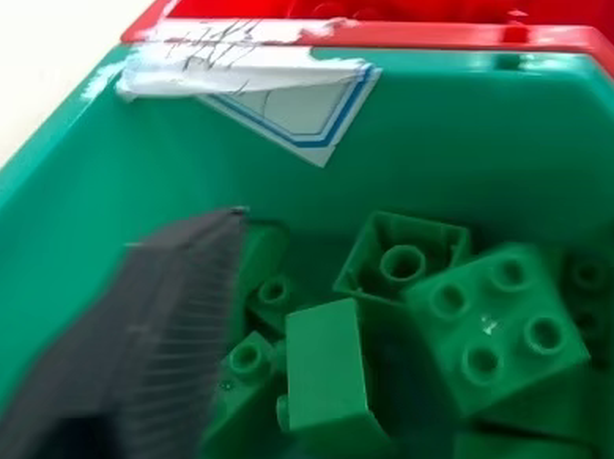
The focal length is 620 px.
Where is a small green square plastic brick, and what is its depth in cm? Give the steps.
Location: (496, 329)
Edges: (433, 357), (556, 295)
Span in pixels = sqrt((556 - 433)^2 + (357 - 295)^2) = 138 px
Actual span: about 3.4 cm
Depth = focal length * actual span / span in pixels = 620 * 3.4 / 138 = 15.3 cm
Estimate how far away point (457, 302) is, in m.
0.16
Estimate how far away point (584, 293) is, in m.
0.17
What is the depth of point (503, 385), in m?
0.14
